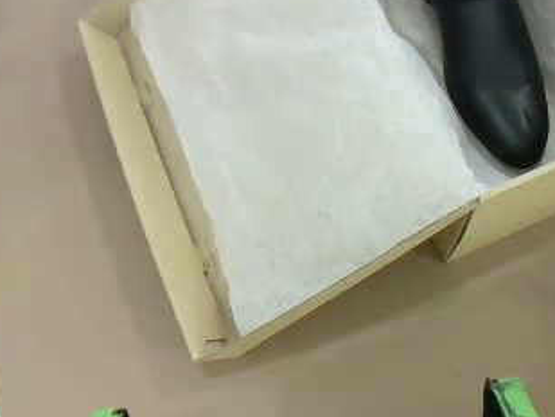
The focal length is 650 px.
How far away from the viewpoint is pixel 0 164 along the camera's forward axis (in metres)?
0.555

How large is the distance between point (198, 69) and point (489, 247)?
0.901 feet

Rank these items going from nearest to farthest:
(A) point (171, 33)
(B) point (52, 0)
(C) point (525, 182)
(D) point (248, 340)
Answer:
(C) point (525, 182), (D) point (248, 340), (A) point (171, 33), (B) point (52, 0)

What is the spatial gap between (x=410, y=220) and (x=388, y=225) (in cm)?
1.5

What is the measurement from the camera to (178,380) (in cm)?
46.7

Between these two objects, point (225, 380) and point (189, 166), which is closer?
point (225, 380)

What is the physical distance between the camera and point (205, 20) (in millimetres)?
525

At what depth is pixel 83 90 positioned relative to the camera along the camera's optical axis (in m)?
0.581

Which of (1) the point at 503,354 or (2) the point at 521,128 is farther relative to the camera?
(2) the point at 521,128

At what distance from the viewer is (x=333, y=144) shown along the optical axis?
0.442m

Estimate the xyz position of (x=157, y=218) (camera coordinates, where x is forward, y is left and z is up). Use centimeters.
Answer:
(48.4, 9.1, -0.7)

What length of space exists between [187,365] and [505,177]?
11.71 inches

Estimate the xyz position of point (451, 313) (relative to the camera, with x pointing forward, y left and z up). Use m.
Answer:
(0.474, -0.131, -0.079)

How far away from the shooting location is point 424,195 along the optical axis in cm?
39.7

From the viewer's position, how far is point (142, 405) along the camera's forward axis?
460 mm

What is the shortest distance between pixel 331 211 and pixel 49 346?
0.245m

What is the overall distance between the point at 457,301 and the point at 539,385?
0.299 ft

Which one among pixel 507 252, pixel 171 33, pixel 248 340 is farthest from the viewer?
pixel 171 33

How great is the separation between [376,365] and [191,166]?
0.211 m

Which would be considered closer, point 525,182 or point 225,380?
point 525,182

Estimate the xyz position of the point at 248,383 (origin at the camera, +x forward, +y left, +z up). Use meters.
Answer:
(0.463, 0.022, -0.127)

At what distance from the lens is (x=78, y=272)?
19.98 inches

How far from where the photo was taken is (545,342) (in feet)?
1.505
